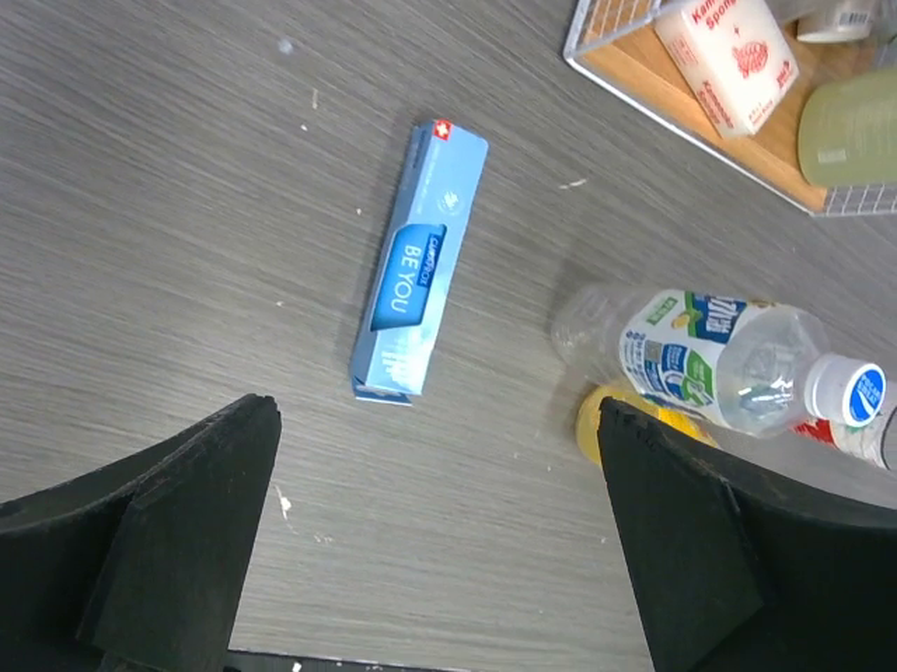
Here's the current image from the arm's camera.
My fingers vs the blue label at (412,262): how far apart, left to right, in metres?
0.017 to the left

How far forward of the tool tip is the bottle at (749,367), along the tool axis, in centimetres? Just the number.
7.6

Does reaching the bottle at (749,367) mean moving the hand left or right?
right

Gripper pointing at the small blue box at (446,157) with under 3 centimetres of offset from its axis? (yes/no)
no

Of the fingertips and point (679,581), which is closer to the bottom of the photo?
point (679,581)

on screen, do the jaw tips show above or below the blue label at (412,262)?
below

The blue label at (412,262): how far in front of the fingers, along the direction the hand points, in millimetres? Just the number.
164

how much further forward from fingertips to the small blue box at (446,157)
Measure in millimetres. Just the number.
201

